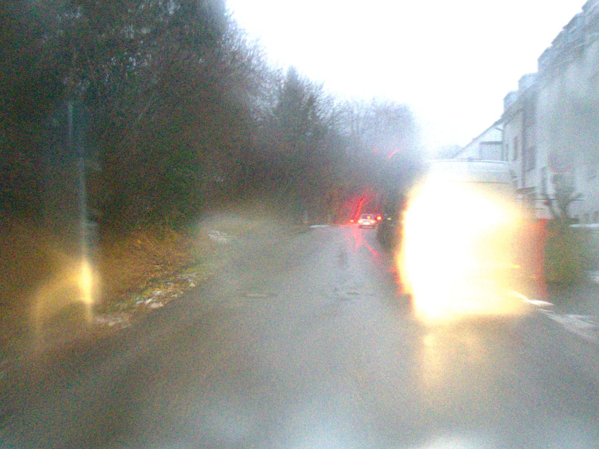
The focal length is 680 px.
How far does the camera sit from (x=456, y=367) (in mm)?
12733

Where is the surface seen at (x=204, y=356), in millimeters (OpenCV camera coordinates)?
(-996, 1331, 7290)

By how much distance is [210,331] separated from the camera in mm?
8864

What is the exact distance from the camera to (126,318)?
9.68 meters

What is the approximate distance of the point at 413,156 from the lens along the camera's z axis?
12.9m

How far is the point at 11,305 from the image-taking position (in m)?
10.6

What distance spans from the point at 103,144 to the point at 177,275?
12.1ft

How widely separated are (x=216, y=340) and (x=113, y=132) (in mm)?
7006

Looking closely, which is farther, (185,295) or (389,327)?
(185,295)

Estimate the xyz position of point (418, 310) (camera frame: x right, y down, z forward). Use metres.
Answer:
(1.86, 1.28, 10.58)

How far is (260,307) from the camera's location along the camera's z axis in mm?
11046

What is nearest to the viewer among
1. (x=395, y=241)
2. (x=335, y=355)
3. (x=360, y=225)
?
(x=335, y=355)

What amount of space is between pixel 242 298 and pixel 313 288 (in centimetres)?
202

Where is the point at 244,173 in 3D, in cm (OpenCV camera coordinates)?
(-272, -242, 3409)

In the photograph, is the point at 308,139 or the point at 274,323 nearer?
the point at 274,323

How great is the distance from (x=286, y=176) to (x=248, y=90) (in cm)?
2934

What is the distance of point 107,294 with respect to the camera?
44.7ft

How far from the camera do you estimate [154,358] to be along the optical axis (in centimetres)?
717

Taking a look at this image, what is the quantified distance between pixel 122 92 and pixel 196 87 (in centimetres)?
164

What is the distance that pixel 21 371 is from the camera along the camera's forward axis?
680 centimetres

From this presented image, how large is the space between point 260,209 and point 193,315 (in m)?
31.1

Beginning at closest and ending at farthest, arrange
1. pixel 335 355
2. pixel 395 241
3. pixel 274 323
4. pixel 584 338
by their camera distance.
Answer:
pixel 335 355 → pixel 584 338 → pixel 274 323 → pixel 395 241
